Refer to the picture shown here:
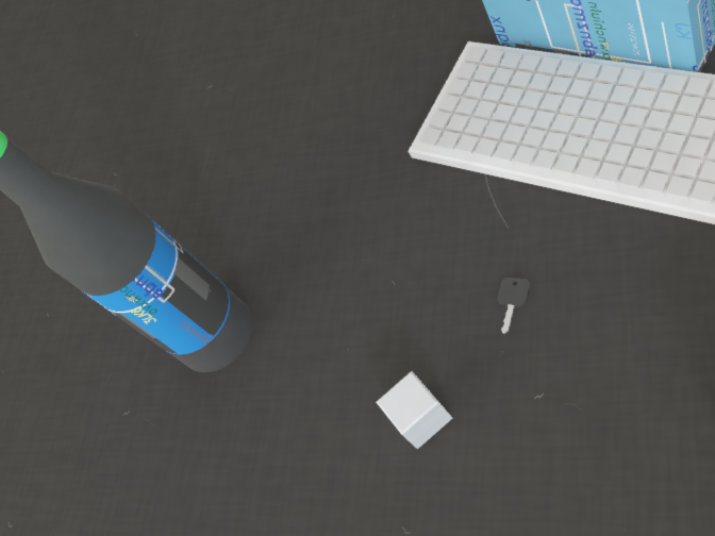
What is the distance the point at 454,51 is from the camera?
876 mm

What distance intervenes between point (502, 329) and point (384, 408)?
0.373ft

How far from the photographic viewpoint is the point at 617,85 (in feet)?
2.482

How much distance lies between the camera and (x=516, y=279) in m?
0.722

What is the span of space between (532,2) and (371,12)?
226mm

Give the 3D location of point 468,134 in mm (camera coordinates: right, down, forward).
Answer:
(99, -118, 800)

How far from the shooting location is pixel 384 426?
0.709 metres

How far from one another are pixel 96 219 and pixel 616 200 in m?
0.398

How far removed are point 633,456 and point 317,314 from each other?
29.6cm

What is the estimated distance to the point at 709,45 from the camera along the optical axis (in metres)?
0.747

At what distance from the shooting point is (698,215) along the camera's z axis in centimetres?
67.6

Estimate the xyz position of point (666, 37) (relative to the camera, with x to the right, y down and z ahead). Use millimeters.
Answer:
(251, -187, 725)

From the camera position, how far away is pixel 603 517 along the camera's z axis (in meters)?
0.608

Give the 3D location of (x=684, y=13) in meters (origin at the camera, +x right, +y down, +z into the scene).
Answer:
(0.253, -0.197, 0.690)

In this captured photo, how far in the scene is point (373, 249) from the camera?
79.8cm

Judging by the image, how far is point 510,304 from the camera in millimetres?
713
